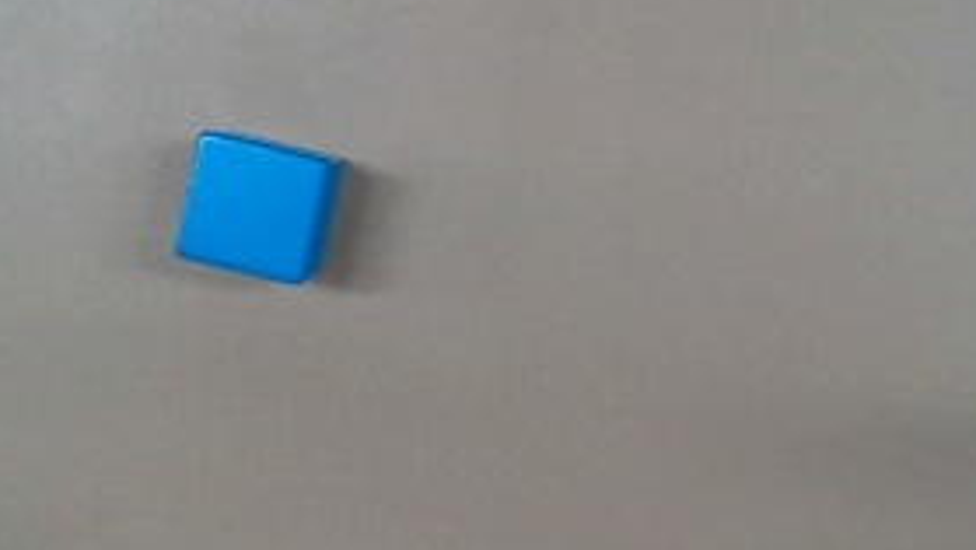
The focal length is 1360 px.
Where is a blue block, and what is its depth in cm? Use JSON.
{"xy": [260, 201], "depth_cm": 50.9}
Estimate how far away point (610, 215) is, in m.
0.55
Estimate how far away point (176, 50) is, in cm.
55.1
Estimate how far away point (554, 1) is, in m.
0.54
